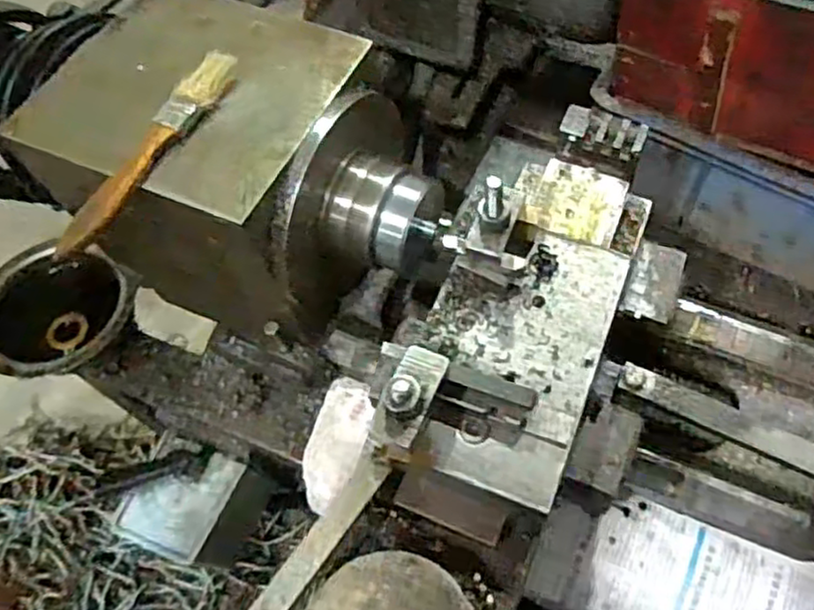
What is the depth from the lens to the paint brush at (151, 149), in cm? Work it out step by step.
Opposite edges: (232, 56), (53, 256)
Real size across the view ≈ 15.5 cm
Size in the image = √((232 - 53)² + (256 - 56)²) = 268 px
Focal length ≈ 700 px
Distance = focal length × real size / size in the image = 700 × 15.5 / 268 = 40.5 cm
